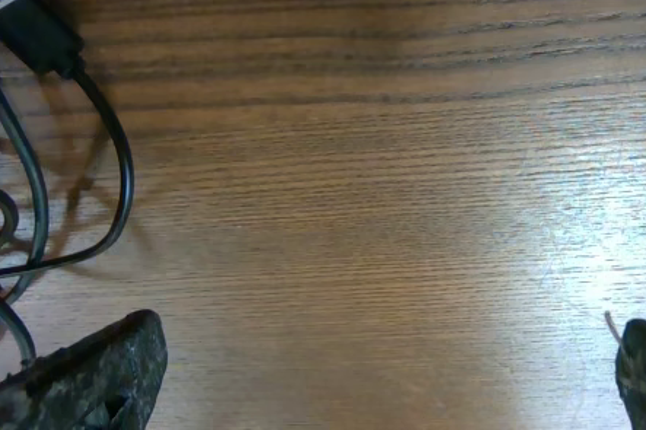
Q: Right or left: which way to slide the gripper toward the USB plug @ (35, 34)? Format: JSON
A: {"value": "left"}
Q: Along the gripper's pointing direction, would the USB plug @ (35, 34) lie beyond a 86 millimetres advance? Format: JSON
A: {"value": false}
